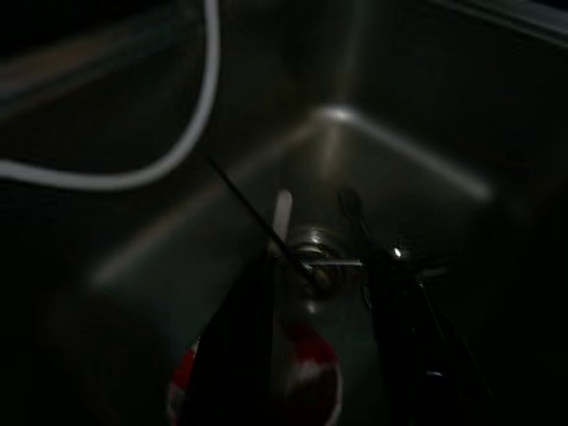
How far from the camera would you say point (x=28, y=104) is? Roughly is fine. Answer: ~24 centimetres.
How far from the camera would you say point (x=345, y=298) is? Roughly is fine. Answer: ~38 centimetres.
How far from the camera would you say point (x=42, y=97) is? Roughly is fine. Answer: ~25 centimetres.
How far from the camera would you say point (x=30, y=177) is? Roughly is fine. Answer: ~23 centimetres.
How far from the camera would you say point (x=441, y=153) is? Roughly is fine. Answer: ~47 centimetres.
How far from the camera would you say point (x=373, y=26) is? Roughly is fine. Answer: ~43 centimetres.
